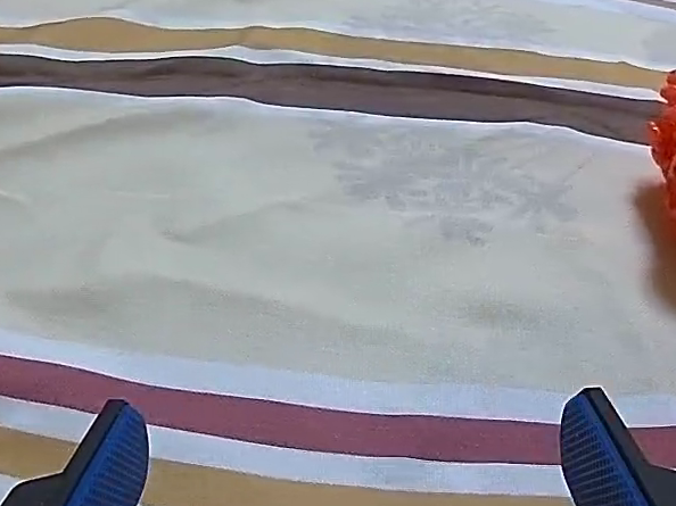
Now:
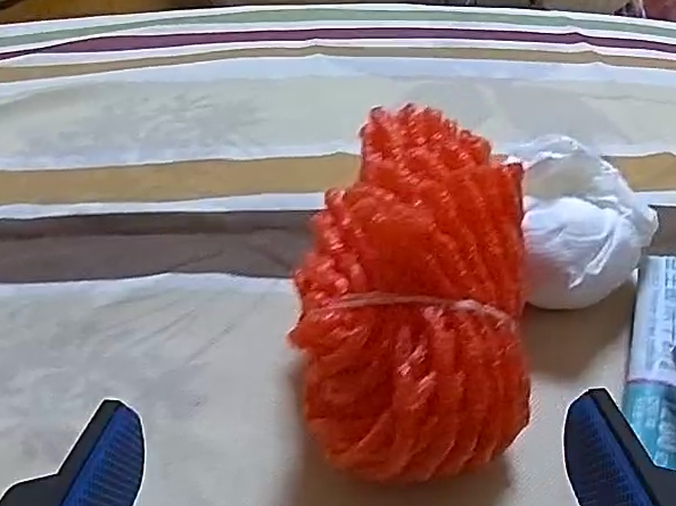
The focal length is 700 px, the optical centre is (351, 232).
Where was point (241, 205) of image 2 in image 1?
[561, 86]
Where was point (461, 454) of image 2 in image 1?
out of view
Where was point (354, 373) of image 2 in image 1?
out of view
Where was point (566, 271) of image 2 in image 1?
out of view
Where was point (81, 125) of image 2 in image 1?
[397, 10]
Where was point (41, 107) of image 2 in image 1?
out of view
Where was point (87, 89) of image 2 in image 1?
out of view
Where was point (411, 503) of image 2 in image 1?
out of view
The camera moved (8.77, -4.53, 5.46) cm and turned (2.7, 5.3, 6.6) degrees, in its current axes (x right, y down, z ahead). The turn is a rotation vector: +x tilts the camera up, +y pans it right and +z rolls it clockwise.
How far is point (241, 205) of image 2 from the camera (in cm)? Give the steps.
In image 1: (561, 86)
Lens distortion: too large to triangulate
Depth by eye ≈ 22.2 cm
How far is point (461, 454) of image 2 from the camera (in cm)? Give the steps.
In image 1: out of view, so can't triangulate
Depth by eye ≈ 13.4 cm
